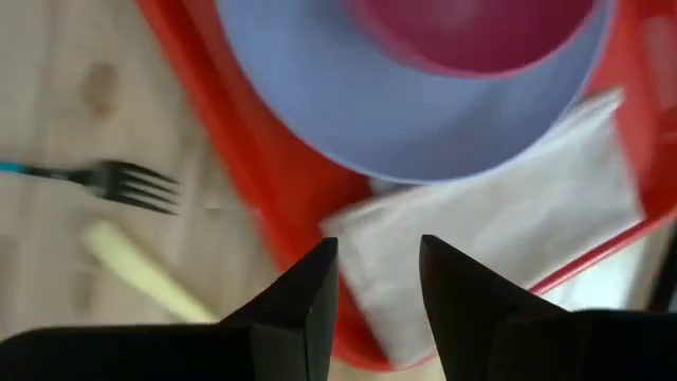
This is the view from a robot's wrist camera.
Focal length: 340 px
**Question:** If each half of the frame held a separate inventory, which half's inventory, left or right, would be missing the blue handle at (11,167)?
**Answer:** Right

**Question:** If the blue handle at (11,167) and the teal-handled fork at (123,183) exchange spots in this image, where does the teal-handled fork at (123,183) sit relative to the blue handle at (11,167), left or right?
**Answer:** Left

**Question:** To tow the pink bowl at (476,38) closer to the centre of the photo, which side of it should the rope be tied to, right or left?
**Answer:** Left

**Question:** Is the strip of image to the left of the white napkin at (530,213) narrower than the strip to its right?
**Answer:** No

